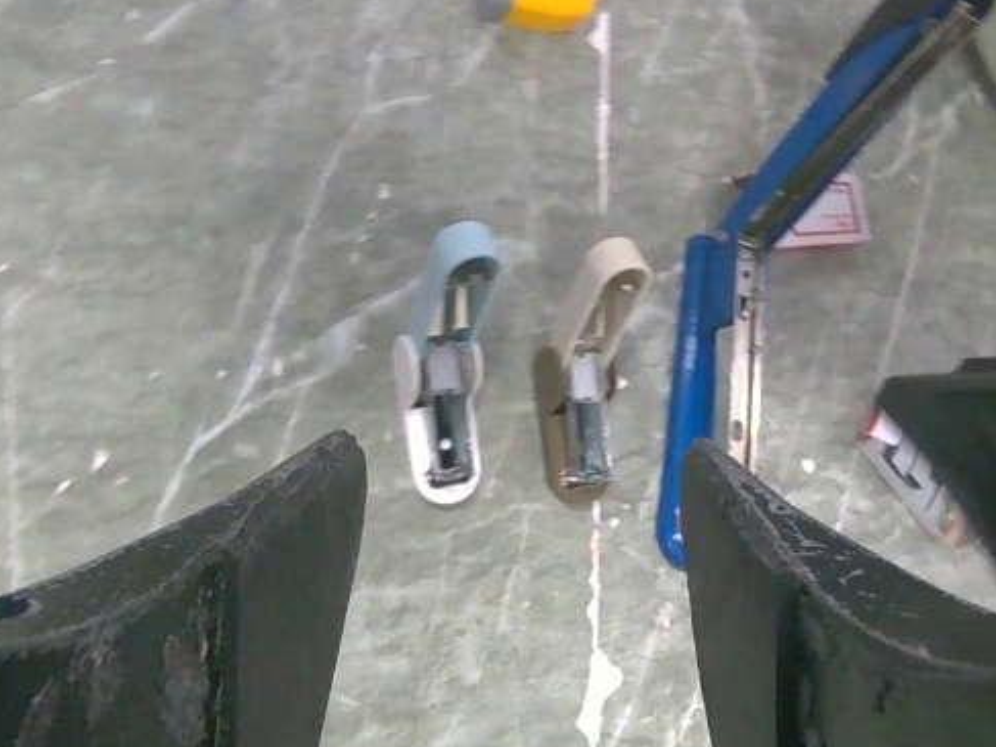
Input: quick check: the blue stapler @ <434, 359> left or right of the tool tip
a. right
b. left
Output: b
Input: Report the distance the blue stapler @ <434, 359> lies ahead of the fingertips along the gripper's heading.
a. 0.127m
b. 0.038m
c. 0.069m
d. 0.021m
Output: a
